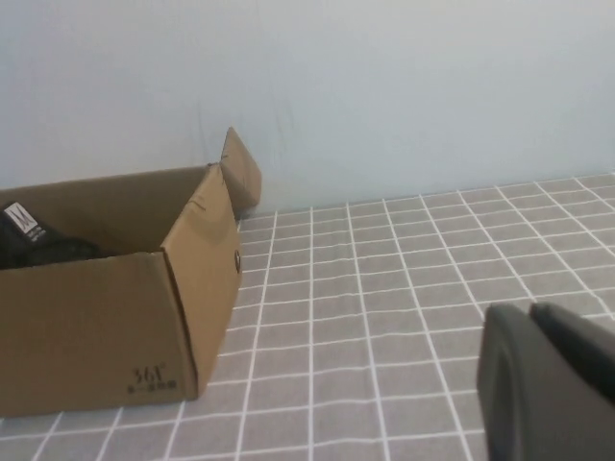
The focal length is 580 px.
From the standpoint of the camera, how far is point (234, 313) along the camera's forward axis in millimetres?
555

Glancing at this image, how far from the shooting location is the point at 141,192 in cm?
58.7

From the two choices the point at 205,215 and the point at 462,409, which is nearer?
the point at 462,409

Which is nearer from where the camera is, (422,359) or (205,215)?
(422,359)

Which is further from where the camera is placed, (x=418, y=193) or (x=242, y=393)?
(x=418, y=193)

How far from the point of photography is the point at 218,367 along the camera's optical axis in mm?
477

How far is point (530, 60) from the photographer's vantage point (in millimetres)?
712

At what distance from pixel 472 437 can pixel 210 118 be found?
0.534 meters

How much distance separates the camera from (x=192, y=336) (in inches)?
16.69

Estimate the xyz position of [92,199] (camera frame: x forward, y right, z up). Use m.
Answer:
(0.590, -0.210, 0.039)

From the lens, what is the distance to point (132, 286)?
0.397 meters

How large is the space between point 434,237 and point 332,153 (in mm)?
195

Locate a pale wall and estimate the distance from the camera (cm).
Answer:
[384, 86], 73.3 cm

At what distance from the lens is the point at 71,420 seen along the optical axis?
44.0 centimetres

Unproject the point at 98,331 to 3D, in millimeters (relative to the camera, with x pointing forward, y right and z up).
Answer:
(415, -143, -67)

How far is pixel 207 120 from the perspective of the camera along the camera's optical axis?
2.501 feet

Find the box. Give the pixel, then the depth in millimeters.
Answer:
(87, 327), 414 millimeters

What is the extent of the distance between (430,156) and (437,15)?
6.82 inches

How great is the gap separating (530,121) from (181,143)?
1.496ft
